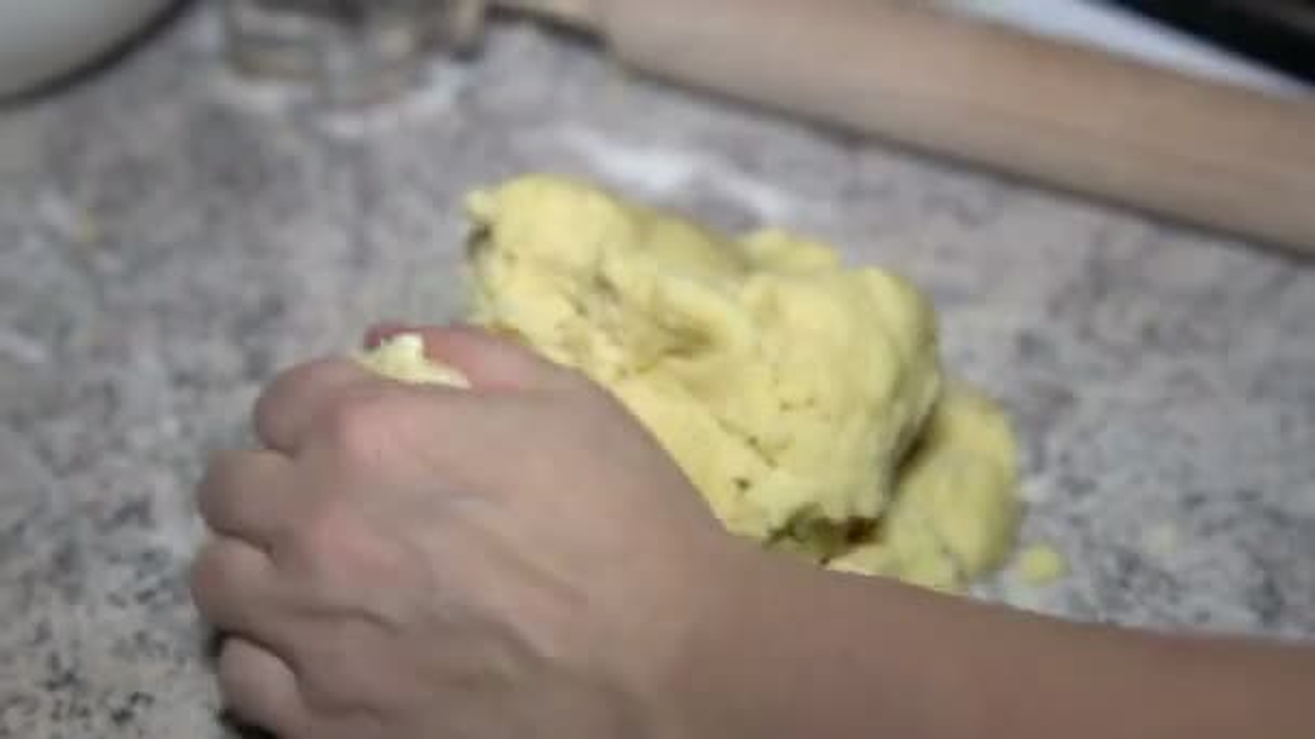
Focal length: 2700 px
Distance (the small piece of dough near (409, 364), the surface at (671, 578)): 11 centimeters
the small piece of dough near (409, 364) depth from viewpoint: 76 centimeters
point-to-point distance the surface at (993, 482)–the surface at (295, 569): 24 centimeters
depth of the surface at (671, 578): 70 centimeters
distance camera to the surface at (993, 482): 85 centimeters
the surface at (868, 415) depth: 78 centimeters
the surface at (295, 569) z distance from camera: 72 centimeters
